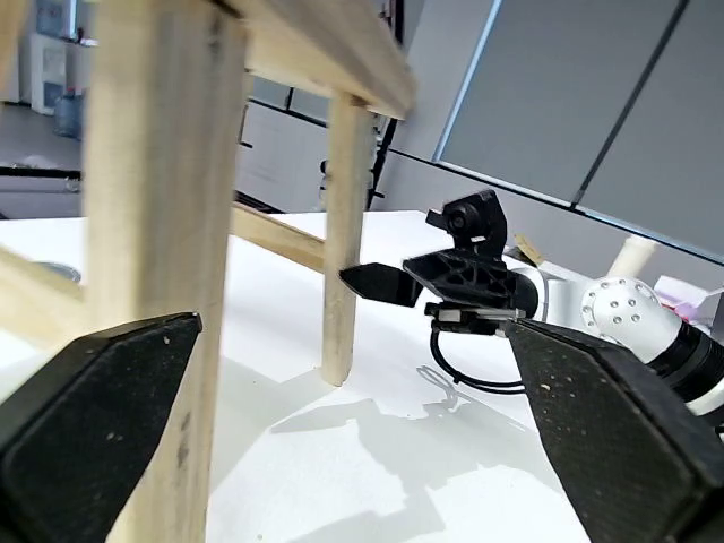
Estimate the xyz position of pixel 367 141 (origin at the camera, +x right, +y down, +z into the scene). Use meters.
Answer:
(0.003, -0.107, 0.238)

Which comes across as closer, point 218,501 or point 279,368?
point 218,501

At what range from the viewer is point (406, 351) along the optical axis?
15.68 inches

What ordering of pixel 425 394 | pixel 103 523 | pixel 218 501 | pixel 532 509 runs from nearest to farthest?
pixel 103 523 < pixel 218 501 < pixel 532 509 < pixel 425 394

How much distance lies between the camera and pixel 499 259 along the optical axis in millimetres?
279

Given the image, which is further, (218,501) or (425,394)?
(425,394)

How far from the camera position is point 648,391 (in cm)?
5.8

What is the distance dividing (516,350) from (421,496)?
7.38 inches

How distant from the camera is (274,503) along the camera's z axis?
0.660 feet

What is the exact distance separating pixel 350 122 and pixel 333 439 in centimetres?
22.3

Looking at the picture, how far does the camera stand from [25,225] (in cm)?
37.7

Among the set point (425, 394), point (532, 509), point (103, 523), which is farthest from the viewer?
point (425, 394)

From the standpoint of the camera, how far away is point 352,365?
1.121ft

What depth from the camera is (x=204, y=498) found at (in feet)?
0.530

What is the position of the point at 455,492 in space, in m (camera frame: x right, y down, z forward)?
(0.067, 0.141, 0.247)

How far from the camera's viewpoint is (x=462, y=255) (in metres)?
0.255

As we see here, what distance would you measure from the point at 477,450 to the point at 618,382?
0.859ft

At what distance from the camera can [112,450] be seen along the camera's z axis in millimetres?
66

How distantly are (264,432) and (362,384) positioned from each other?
0.106 metres

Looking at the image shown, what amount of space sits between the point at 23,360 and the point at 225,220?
215 millimetres

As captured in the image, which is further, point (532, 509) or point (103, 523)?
point (532, 509)

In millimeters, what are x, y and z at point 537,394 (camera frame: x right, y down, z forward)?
(43, 24, 84)

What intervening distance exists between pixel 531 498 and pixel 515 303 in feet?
0.497
